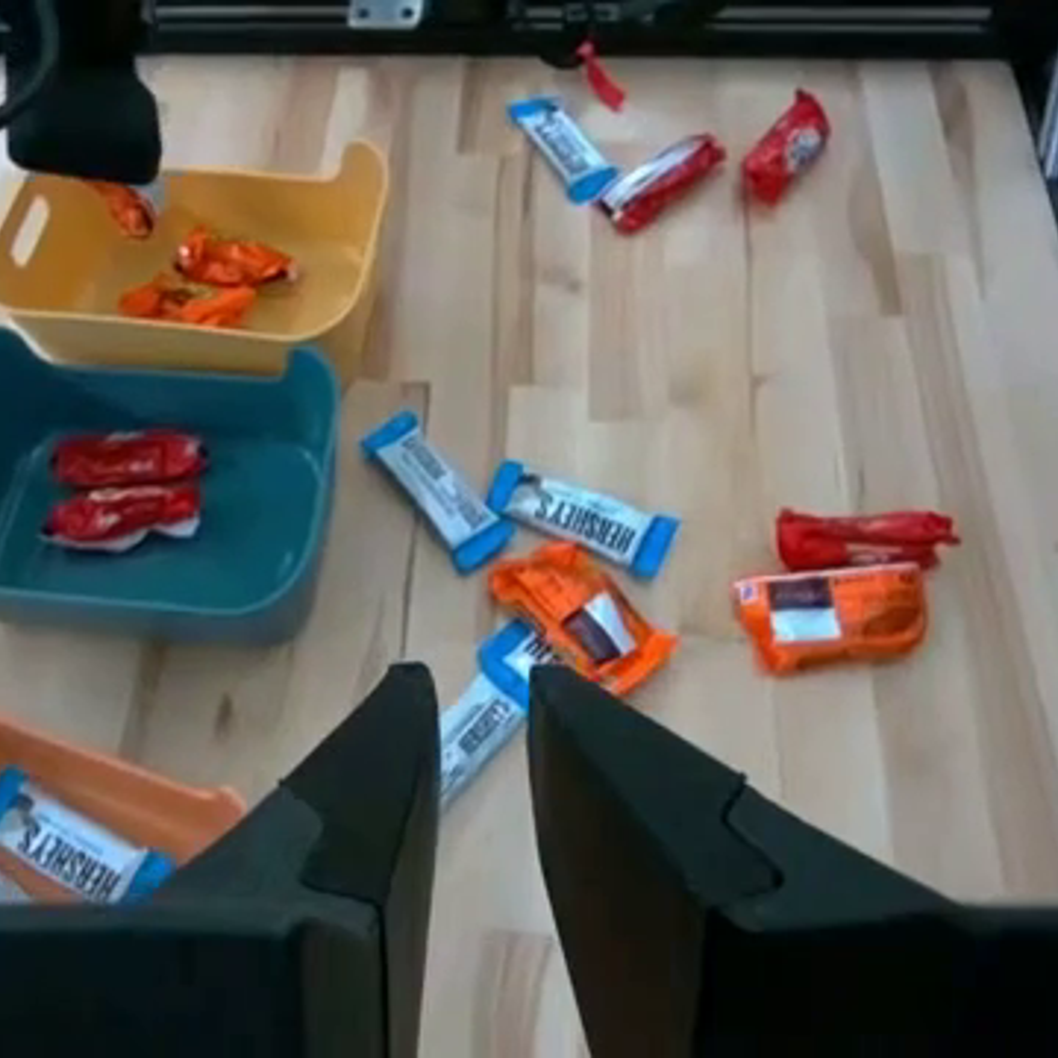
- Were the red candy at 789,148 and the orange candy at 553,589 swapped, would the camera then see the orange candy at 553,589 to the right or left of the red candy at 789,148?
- Right.
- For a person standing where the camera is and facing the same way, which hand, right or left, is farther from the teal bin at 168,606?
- Right.
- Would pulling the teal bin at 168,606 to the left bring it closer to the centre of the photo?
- No.
